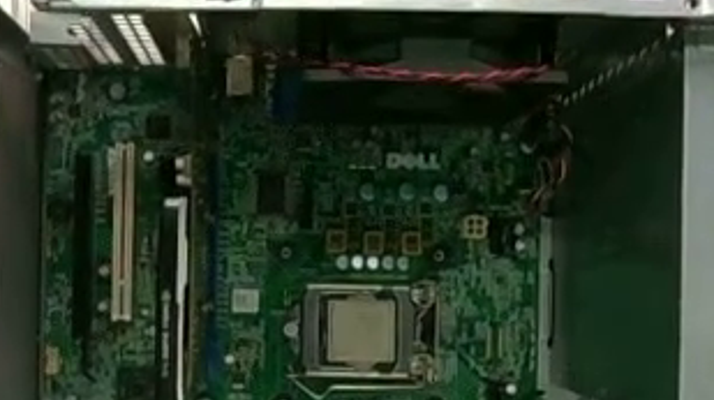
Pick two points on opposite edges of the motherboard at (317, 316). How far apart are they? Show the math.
Actual span ≈ 24.1 cm
Edges: (45, 316), (537, 316)
Span in pixels = 537 - 45 = 492 px
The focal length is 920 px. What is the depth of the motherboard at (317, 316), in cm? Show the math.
Depth = focal length * actual span / span in pixels = 920 * 24.1 / 492 = 45.1 cm
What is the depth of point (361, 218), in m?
0.447
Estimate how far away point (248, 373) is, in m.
0.447
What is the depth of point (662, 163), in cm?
32.3
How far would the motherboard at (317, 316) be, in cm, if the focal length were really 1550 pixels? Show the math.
Depth = focal length * actual span / span in pixels = 1550 * 24.1 / 492 = 75.9 cm
